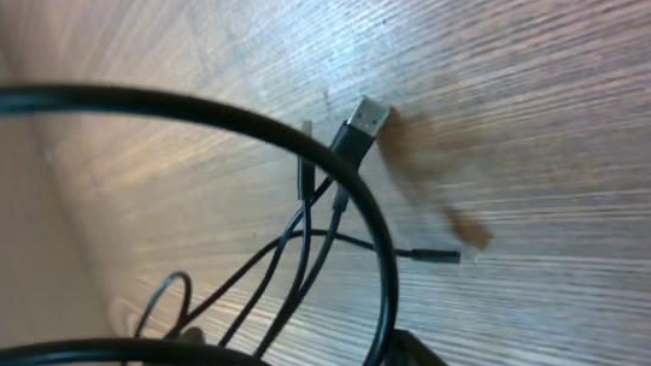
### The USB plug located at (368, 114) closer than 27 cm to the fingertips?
yes

